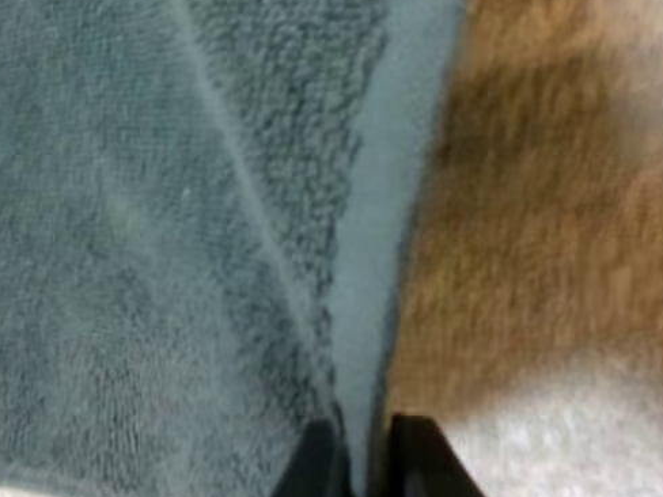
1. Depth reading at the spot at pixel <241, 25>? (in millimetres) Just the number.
127
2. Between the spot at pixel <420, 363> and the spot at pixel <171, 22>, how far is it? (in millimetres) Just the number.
82
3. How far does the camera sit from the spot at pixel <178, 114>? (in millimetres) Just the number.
136
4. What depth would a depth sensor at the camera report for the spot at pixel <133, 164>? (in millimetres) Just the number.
143
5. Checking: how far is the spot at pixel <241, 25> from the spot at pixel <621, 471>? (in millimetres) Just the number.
124
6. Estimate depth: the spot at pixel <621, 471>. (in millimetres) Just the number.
180
